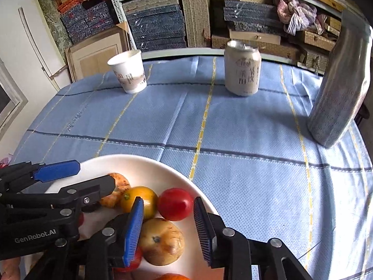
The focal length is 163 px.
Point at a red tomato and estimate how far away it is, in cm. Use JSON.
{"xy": [175, 204], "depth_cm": 13.8}
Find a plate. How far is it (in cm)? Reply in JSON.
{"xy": [168, 170], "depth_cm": 16.2}
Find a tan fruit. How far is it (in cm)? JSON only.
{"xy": [162, 242], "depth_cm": 12.4}
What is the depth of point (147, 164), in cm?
17.3
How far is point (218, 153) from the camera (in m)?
0.20
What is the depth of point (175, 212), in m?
0.14
